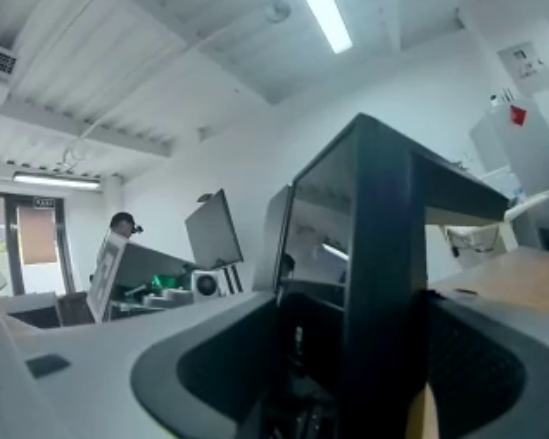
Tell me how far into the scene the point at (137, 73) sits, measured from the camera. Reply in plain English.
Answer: Roughly 2.07 metres.
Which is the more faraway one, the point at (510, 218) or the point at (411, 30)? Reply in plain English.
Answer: That's the point at (411, 30).
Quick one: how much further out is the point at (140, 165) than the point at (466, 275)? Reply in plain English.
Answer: My estimate is 3.17 metres.
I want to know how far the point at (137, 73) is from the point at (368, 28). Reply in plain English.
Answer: It's about 2.25 metres.
